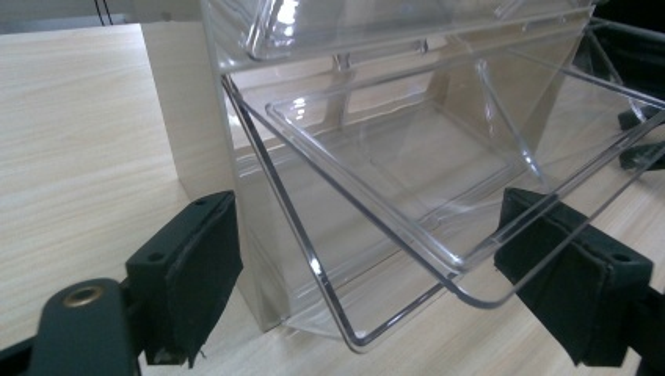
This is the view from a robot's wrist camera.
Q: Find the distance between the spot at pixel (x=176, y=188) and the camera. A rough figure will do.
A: about 0.23 meters
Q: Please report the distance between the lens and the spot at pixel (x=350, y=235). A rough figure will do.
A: about 0.22 meters
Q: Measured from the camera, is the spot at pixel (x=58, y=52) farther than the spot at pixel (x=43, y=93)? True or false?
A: true
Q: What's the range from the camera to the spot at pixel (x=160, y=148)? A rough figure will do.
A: about 0.25 meters
